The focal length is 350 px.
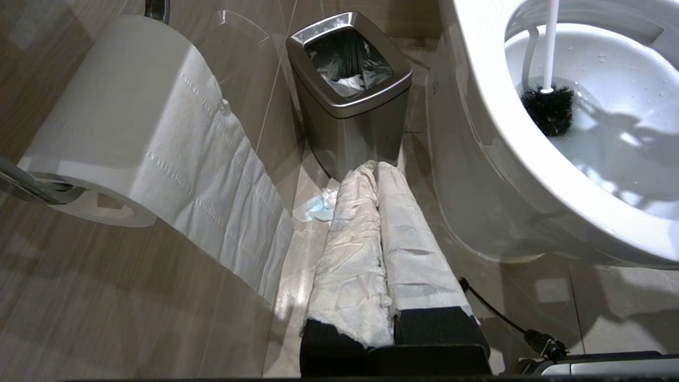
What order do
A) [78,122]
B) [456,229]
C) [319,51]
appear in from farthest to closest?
[456,229] → [319,51] → [78,122]

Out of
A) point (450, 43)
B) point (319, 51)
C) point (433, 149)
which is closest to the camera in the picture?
point (450, 43)

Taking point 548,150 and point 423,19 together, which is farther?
point 423,19

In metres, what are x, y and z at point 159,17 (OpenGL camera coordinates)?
(-0.108, 0.105, -0.204)

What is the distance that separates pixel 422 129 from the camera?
0.981 metres

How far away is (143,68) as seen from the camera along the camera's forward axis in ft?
0.601

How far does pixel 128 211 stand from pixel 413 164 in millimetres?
805

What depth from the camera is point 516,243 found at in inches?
27.18

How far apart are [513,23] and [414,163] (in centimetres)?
45.3

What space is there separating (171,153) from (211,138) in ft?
0.146

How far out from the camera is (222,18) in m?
0.429

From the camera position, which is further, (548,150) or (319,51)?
(319,51)

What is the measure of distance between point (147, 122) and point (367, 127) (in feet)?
1.645

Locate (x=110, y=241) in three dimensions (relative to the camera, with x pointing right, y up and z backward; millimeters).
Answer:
(-184, -37, -272)

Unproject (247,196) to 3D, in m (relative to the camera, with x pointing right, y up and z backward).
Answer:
(-0.082, -0.001, -0.301)

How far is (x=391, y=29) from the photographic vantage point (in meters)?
1.146

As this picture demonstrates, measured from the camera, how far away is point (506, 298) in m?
0.741

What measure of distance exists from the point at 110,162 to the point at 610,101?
0.711 meters

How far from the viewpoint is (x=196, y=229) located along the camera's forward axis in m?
0.222

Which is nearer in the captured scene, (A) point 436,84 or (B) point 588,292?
(B) point 588,292

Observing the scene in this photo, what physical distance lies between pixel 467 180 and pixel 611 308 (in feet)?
1.366

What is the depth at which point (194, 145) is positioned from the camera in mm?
213

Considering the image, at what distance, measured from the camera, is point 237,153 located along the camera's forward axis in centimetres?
27.3
